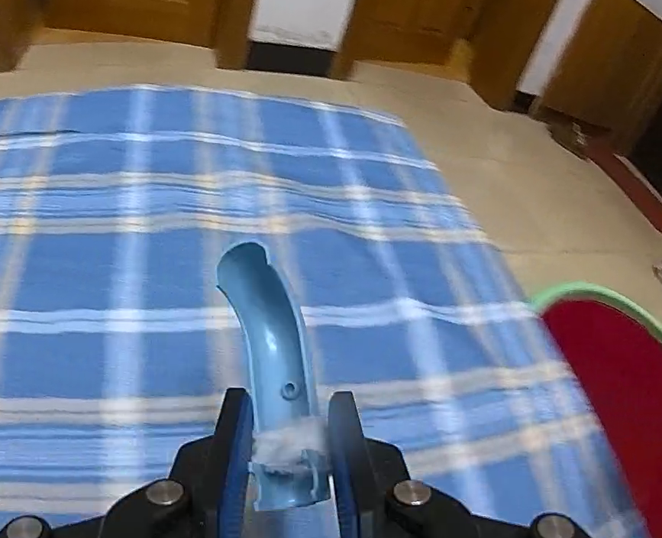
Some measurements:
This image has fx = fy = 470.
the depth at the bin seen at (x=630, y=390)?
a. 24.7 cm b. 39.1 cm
b
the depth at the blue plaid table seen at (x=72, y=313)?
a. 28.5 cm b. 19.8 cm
b
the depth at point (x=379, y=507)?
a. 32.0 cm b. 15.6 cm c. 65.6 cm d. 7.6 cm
d
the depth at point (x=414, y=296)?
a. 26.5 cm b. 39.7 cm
a
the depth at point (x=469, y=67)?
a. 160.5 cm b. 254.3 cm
b
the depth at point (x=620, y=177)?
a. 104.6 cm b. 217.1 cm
b
